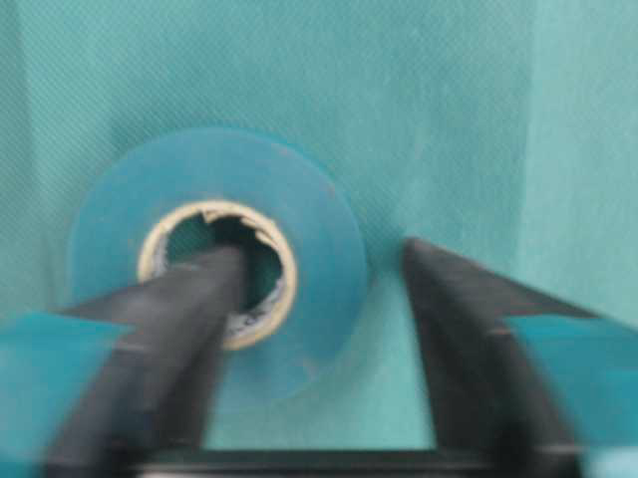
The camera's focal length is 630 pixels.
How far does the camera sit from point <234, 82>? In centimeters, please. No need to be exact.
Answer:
16 cm
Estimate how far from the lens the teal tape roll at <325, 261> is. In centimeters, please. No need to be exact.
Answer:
15 cm
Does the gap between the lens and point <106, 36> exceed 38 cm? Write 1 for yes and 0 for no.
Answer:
0
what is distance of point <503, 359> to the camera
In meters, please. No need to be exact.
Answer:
0.10 m
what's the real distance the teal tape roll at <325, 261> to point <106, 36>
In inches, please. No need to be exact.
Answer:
3 in
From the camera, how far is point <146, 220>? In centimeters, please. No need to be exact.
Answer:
15 cm
